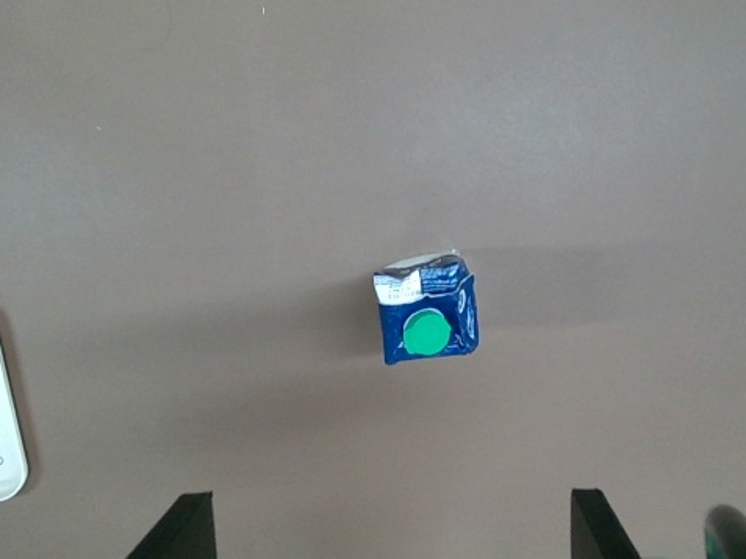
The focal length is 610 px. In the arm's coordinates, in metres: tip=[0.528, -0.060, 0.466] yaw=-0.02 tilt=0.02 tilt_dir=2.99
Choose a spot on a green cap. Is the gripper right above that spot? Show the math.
Green cap: at (426, 328)
Where the gripper would land: (420, 322)
Error right in the picture ≈ 0.004 m
Error up in the picture ≈ -0.005 m
Picture right, in the arm's axes = (cos(yaw), sin(yaw)) = (cos(-0.02), sin(-0.02)) = (1.000, -0.020)
Picture up, in the arm's axes = (-sin(yaw), cos(yaw)) = (0.020, 1.000)
Move = error right × picture right + error up × picture up = 0.004 × (1.000, -0.020) + (-0.005) × (0.020, 1.000) = (0.004, -0.005) m
Target = tip + move = (0.528, -0.060) + (0.004, -0.005) = (0.532, -0.065) m
Length of the move = √(0.004² + (-0.005)²) = 0.006 m
Lined up (within 0.02 m)? 0.006 < 0.02, so yes
